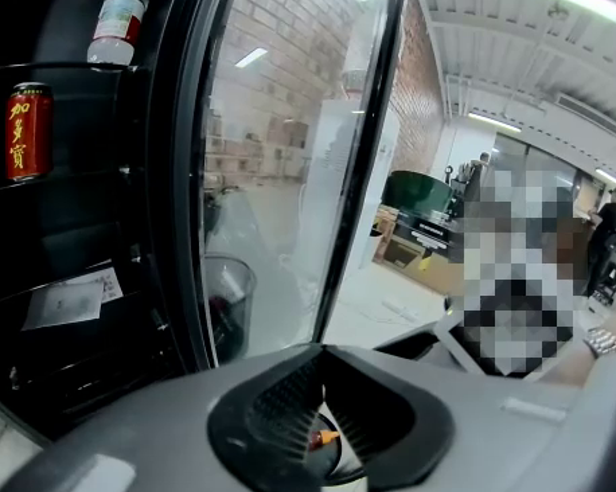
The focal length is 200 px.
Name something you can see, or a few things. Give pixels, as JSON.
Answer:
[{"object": "red can", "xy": [27, 132]}]

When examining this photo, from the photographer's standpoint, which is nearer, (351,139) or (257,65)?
(257,65)

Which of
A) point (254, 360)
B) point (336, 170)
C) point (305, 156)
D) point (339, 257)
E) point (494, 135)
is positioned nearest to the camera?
point (254, 360)

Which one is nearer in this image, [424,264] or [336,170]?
[336,170]

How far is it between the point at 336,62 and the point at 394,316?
3.120 feet

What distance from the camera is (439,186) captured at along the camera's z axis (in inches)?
66.59

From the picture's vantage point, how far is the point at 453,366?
0.098 metres

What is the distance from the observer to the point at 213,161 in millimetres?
216

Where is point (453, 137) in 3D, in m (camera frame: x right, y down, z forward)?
(3.198, -2.424, 3.591)

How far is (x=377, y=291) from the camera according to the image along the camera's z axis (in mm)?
1043

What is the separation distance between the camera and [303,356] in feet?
0.302

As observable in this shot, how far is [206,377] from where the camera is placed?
6.6cm

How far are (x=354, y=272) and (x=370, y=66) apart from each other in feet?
3.211

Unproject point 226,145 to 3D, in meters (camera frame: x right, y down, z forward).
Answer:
(-0.097, -0.119, 0.220)

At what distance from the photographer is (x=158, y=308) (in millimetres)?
321

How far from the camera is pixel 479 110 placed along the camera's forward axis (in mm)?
3111

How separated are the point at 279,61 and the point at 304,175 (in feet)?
0.590

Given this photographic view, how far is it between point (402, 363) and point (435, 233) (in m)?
1.252
